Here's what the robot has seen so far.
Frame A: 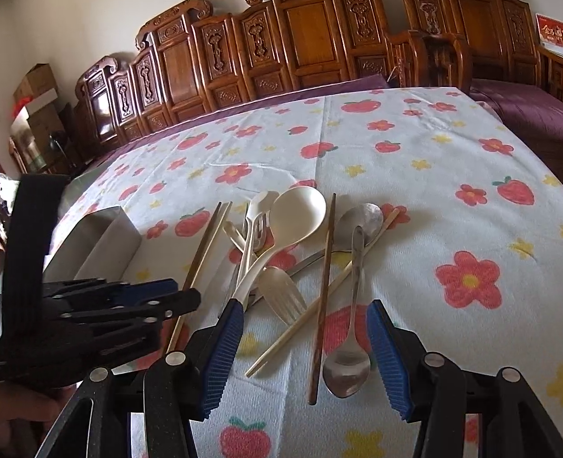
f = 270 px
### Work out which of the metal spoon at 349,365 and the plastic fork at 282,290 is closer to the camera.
the metal spoon

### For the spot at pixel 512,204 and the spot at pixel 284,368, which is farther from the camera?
the spot at pixel 512,204

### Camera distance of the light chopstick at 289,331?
18.4 centimetres

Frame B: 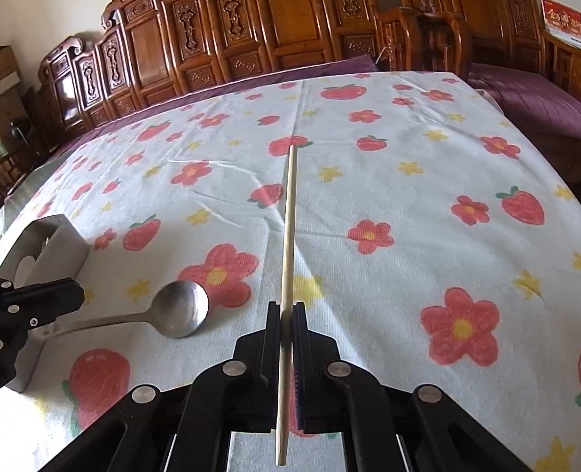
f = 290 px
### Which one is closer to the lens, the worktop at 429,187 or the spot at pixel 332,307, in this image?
the spot at pixel 332,307

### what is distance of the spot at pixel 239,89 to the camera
97.8 centimetres

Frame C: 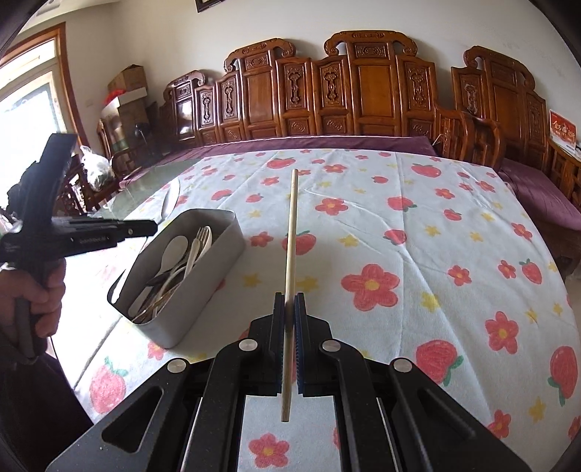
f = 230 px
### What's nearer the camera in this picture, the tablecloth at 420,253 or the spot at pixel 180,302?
the spot at pixel 180,302

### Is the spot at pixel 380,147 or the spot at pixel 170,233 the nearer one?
the spot at pixel 170,233

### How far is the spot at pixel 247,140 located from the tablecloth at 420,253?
141.9 centimetres

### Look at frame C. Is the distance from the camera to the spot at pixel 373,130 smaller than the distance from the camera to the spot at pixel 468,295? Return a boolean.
false

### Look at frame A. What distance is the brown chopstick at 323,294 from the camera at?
19.3 centimetres

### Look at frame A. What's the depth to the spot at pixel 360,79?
102.0 centimetres

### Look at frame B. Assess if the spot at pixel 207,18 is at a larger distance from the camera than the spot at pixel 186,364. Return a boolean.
true

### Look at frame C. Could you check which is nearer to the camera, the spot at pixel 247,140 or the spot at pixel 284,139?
the spot at pixel 284,139

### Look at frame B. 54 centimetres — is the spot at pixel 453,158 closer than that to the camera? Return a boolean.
true

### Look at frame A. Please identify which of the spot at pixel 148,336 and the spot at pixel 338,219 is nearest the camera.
the spot at pixel 148,336

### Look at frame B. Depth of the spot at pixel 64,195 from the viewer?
44.1 centimetres

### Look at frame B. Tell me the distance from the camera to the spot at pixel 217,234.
25.6 centimetres

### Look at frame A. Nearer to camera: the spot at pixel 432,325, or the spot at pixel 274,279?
the spot at pixel 432,325

